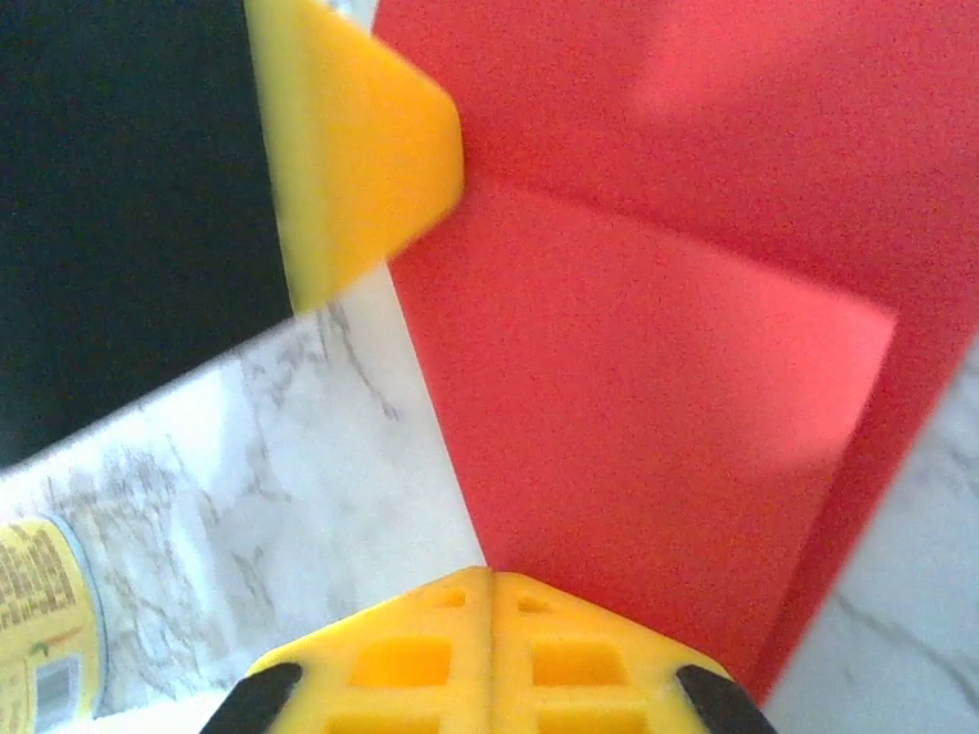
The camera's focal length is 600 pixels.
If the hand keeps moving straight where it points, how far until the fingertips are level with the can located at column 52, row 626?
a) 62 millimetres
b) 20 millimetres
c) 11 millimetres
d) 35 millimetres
a) 62 millimetres
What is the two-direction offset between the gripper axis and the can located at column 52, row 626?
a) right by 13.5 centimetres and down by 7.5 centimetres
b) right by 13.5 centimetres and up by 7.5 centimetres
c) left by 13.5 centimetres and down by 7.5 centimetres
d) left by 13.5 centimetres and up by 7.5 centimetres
c) left by 13.5 centimetres and down by 7.5 centimetres
